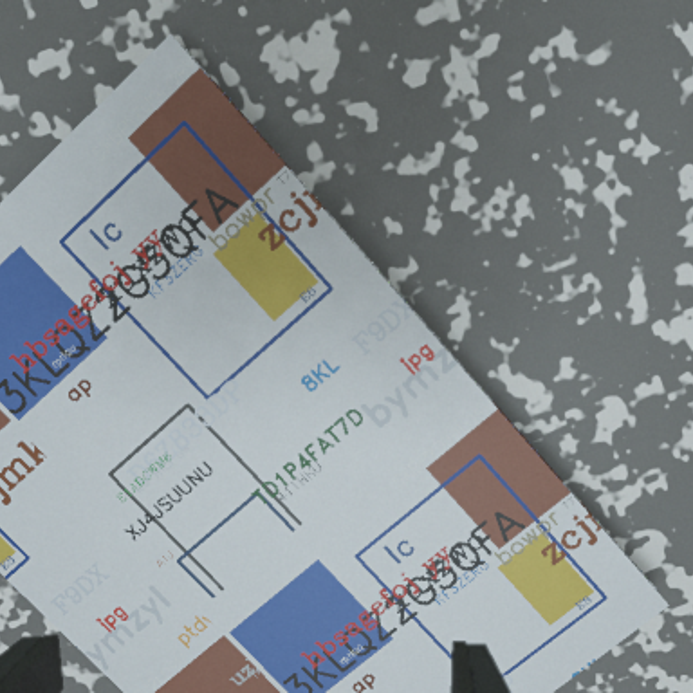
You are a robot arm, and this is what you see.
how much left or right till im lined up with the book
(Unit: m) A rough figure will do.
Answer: The side offset from the fingertips to the book works out to 0.02 meters to the left.
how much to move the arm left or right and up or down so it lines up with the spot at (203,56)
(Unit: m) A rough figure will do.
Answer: The sideways and vertical offset from the gripper's axis to the spot at (203,56) is 0.03 meters to the left and 0.12 meters up.
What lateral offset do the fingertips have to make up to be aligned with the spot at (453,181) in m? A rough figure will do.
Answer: The lateral move that lines the hand up with the spot at (453,181) is 0.04 meters to the right.
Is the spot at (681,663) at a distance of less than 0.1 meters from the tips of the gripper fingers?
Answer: No.
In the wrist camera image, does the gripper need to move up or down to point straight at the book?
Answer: To face the book head-on, the arm should shift in its camera frame up.
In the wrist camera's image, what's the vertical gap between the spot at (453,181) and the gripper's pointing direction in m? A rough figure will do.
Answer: Aligning the fingers with the spot at (453,181), as seen in the wrist camera, takes a vertical move of 0.08 meters up.
